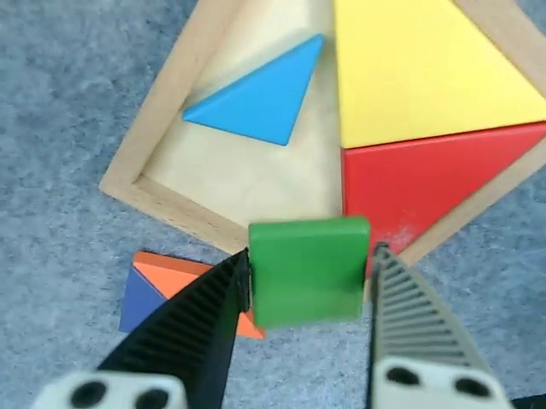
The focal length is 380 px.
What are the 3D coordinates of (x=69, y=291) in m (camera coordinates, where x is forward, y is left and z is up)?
(0.180, 0.095, -0.040)

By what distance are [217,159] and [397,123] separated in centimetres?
6.1

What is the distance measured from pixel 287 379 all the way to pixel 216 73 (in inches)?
7.08

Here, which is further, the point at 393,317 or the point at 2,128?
the point at 2,128

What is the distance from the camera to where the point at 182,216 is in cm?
14.2

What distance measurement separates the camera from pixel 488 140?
0.123 m

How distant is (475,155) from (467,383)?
0.079m

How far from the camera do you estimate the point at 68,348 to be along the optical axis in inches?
8.12

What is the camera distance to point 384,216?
14.2 cm

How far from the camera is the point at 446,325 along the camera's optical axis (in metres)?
0.089

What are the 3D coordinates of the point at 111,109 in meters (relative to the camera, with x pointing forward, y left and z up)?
(0.127, 0.053, 0.032)

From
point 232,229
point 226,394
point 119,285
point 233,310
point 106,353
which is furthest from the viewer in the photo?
point 226,394

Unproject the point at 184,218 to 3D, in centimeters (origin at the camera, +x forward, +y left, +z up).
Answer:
(14.3, 3.3, -0.5)

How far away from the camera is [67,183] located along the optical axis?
144 mm

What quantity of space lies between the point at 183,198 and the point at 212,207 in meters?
0.012

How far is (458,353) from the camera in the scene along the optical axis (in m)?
0.081

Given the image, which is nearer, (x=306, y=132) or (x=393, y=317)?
(x=393, y=317)

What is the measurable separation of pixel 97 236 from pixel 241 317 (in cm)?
7.3

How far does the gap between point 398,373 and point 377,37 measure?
0.278 ft

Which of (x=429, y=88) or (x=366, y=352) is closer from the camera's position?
(x=429, y=88)

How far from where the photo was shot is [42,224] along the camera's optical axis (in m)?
0.156

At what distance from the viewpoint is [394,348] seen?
8.3 centimetres

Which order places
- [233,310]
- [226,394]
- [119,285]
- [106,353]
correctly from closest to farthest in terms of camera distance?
[233,310] → [119,285] → [106,353] → [226,394]
